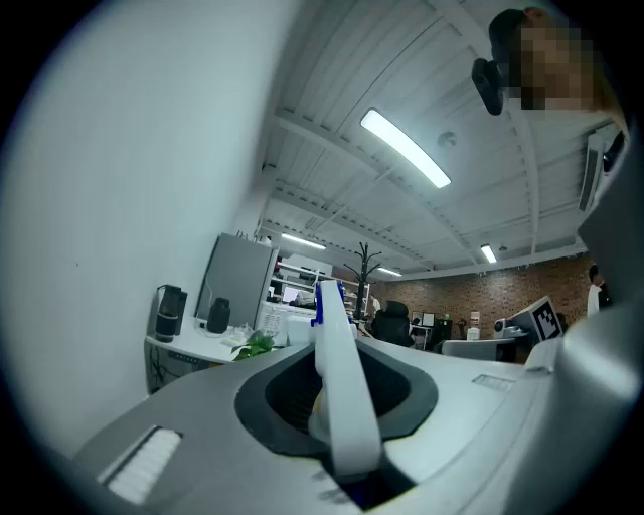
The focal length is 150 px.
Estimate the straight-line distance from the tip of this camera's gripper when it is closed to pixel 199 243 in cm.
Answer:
108.5

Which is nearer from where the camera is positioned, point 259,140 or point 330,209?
point 259,140

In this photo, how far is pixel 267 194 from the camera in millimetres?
1911

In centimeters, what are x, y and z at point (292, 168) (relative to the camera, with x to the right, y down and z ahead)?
(-46.1, -131.2, 201.0)

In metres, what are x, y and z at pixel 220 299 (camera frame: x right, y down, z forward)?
(-0.629, 0.253, 0.808)

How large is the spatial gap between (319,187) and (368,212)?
1016mm

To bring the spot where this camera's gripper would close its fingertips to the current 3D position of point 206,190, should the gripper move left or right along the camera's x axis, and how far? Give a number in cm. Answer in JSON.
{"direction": "left", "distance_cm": 65.5}

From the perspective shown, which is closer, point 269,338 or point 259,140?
point 269,338

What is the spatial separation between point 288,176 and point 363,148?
4.028 ft

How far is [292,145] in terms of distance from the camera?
5.352 feet

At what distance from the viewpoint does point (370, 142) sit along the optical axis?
140.7 cm

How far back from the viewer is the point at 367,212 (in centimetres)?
268.2

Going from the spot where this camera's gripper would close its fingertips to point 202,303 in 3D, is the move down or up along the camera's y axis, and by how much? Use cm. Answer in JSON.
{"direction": "down", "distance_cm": 30.7}

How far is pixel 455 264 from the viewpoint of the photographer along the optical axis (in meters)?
3.740

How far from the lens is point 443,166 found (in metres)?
1.370

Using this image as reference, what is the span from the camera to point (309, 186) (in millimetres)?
2329

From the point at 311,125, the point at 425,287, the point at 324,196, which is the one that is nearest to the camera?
the point at 311,125

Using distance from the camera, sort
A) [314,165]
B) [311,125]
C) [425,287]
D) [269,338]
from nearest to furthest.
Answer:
[269,338]
[311,125]
[314,165]
[425,287]

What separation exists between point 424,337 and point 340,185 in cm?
485.5

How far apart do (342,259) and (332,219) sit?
1844 mm

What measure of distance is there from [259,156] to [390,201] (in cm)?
200.1

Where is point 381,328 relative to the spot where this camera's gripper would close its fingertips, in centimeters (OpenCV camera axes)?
(57.0, 65.2, 127.3)

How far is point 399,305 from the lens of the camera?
1503mm

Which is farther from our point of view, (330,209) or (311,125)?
(330,209)

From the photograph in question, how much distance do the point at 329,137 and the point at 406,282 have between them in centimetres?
509.1

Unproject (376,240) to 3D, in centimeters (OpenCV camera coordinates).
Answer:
(120.3, -38.8, 332.9)

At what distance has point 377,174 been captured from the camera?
1.619 metres
